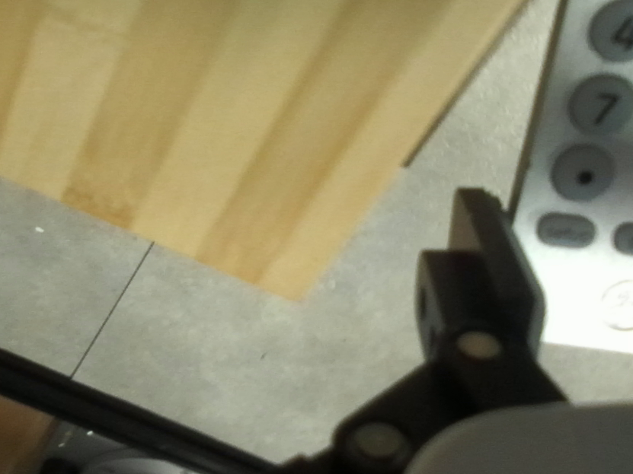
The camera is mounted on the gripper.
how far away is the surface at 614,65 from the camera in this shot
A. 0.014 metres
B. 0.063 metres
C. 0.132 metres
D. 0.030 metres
C.

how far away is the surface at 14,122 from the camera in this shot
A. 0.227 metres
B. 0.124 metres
A.

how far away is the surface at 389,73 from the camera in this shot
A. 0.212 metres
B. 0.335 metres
A.

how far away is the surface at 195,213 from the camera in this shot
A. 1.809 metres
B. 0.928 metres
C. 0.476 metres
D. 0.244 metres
D.

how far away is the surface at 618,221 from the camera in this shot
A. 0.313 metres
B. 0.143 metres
B.

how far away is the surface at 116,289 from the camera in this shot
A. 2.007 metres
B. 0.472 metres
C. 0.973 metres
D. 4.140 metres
B.

